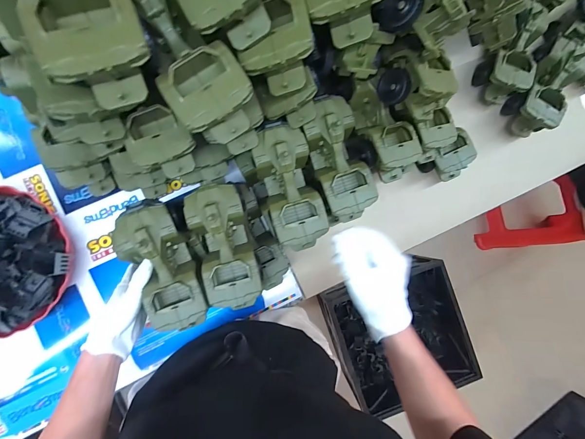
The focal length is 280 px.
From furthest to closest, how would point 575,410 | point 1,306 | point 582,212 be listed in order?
point 575,410, point 582,212, point 1,306

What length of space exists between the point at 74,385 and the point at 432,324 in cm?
108.5

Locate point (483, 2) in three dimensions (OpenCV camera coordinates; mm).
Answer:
(280, -318, 408)

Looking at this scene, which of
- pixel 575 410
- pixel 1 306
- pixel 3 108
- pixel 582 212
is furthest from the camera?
pixel 575 410

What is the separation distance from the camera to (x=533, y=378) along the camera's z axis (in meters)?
1.28

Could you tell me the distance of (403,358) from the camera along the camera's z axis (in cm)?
33.0

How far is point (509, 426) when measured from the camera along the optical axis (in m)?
1.20

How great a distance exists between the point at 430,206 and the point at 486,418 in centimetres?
121.0

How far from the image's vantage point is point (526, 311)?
1391mm

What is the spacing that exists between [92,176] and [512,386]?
1.75m

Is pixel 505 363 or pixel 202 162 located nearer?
pixel 202 162

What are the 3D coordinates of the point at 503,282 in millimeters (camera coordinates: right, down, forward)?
(1037, 307, 1370)

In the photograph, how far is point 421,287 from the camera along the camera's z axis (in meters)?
1.03

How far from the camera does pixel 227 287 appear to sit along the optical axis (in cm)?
39.5

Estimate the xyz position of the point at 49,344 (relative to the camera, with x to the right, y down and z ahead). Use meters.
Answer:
(-0.441, 0.227, 0.506)

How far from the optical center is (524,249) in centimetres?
131.9

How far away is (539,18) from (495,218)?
2.772ft

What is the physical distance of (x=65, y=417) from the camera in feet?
1.01

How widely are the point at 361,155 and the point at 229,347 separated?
33.5 centimetres

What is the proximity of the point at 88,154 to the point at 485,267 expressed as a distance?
156.6cm

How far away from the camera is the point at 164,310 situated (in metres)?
0.39

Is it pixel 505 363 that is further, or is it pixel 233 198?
pixel 505 363
